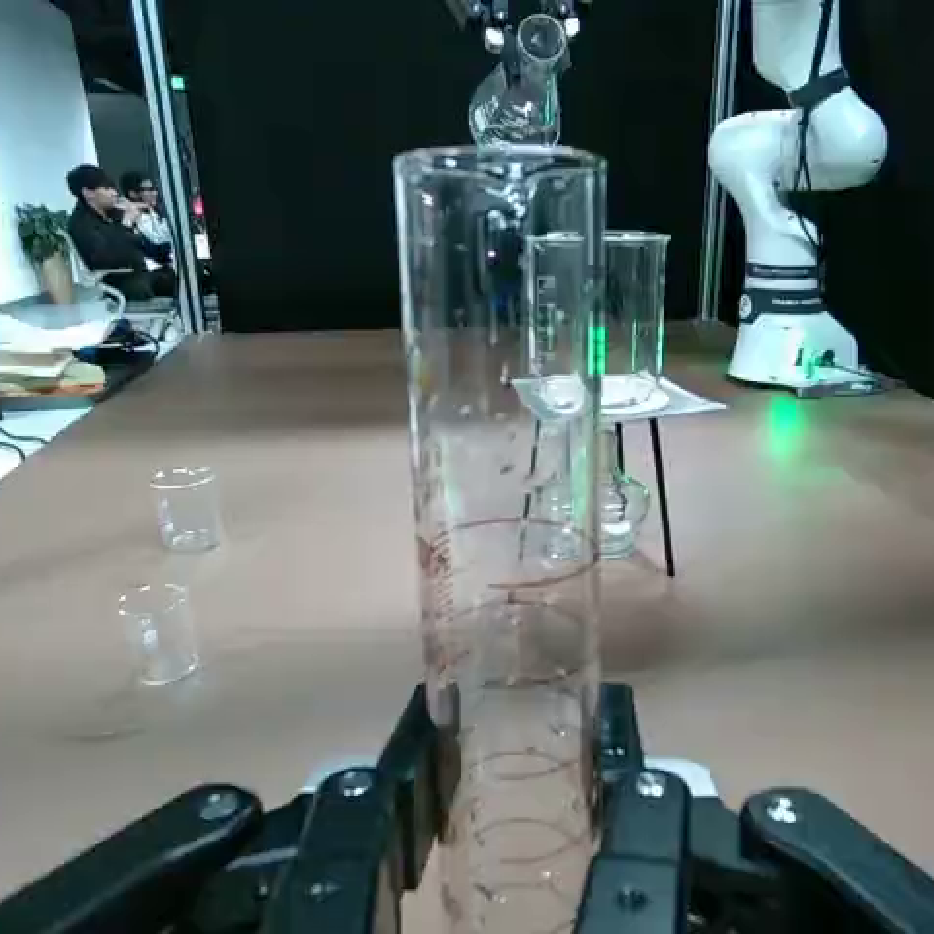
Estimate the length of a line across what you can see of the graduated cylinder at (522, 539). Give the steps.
Real size ≈ 2.8 cm
Opposite edges: (415, 539), (598, 539)
Size in pixels = 598 − 415 = 183 px
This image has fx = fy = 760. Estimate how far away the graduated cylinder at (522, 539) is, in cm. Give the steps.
Distance = focal length × real size ÷ size in pixels = 760 × 2.8 ÷ 183 = 11.6 cm
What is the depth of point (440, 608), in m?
0.12
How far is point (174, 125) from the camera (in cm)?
140.2
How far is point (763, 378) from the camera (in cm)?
114.9
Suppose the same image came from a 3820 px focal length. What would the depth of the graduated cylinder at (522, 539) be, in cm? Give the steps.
Distance = focal length × real size ÷ size in pixels = 3820 × 2.8 ÷ 183 = 58.4 cm
